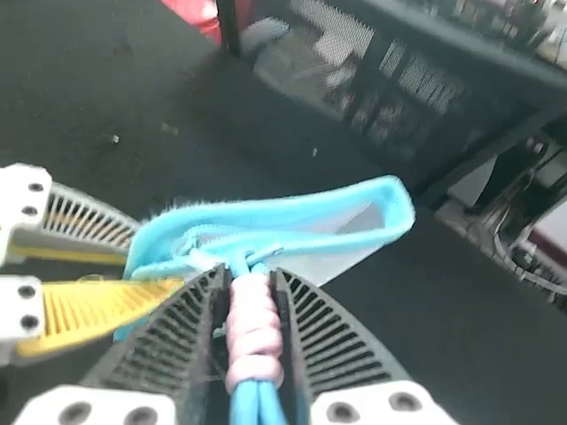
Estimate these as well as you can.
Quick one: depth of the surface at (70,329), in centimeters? Depth: 14.3 centimeters.
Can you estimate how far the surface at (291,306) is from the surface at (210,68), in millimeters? Best guess: 531 millimeters.
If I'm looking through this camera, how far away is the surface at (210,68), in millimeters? That's 578 millimeters.
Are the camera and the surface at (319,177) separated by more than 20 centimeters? Yes
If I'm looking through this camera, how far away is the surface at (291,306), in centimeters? It's about 10.9 centimeters away.
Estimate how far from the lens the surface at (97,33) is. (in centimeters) Its depth is about 56.4 centimeters.
